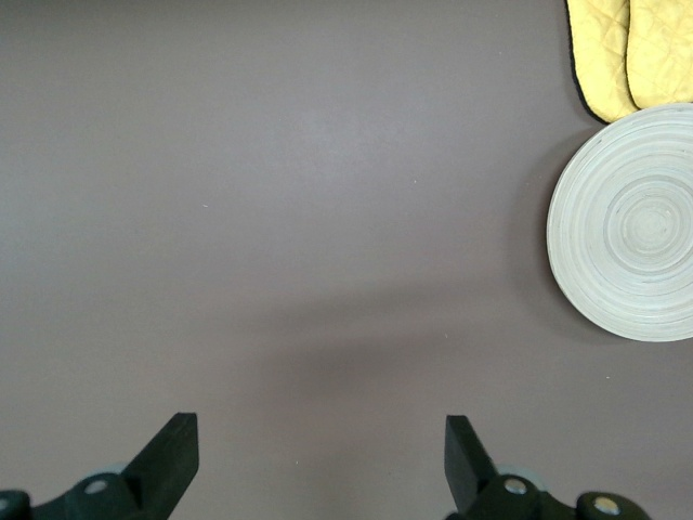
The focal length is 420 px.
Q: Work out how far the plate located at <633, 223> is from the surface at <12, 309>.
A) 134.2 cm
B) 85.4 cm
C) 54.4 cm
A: B
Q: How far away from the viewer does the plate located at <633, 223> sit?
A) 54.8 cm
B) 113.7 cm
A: A
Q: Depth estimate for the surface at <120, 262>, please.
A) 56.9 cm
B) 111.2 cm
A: A
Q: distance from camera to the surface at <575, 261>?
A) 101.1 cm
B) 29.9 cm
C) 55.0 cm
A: C
